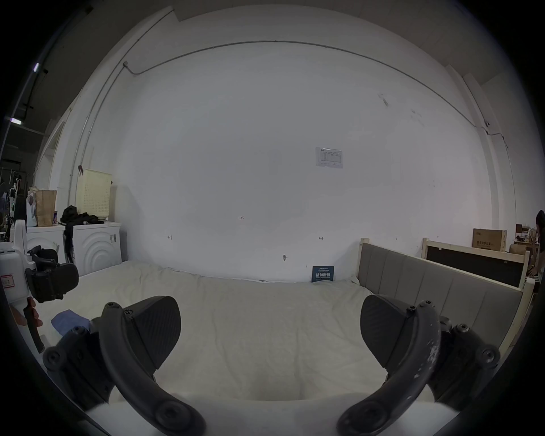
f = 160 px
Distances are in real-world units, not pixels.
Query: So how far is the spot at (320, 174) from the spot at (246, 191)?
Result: 58.7 cm.
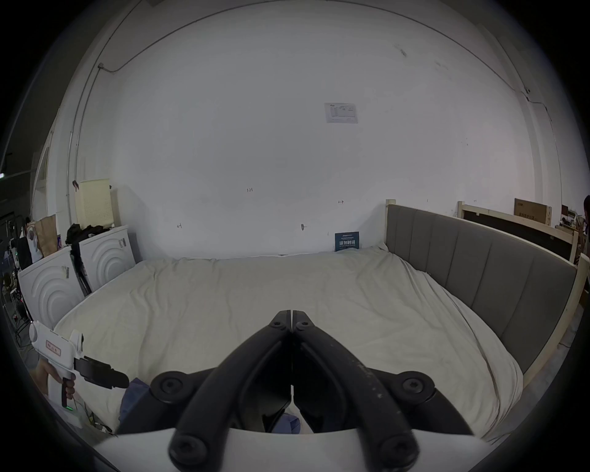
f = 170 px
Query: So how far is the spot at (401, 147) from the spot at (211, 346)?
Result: 156.2 cm.
